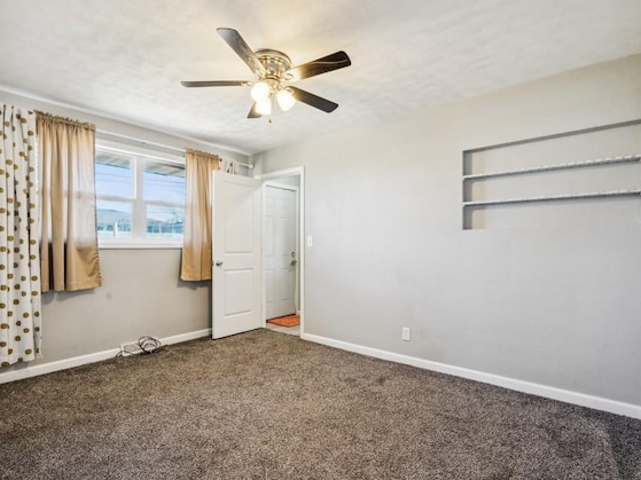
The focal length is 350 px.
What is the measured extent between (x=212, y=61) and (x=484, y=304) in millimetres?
2819

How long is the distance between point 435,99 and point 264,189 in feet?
8.39

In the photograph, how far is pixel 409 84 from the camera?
2831 mm

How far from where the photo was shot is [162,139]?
385 centimetres

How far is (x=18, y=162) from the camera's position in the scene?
2.78 metres

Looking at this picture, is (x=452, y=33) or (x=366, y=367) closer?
(x=452, y=33)

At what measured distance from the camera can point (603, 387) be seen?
8.27 ft

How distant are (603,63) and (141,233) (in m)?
4.22

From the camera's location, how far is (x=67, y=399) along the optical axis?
8.27ft

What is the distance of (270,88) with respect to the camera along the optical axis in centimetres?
230

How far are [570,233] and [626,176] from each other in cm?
50

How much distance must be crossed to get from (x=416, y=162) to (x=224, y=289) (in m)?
2.60

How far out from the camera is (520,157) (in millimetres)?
2915

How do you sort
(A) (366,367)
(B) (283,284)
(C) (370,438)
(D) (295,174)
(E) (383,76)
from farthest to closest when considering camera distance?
(B) (283,284) → (D) (295,174) → (A) (366,367) → (E) (383,76) → (C) (370,438)

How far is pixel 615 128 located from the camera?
255 cm

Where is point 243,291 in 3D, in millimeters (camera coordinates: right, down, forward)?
(-984, 657, 4472)

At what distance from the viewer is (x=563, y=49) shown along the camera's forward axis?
93.3 inches

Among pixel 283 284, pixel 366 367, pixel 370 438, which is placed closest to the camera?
pixel 370 438

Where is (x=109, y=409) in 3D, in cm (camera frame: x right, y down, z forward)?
(-146, 117, 239)

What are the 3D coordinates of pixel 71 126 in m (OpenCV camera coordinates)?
(-2.25, -1.03, 3.12)

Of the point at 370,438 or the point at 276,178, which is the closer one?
the point at 370,438

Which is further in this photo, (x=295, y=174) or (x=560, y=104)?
(x=295, y=174)

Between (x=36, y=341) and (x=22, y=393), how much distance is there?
0.46 m
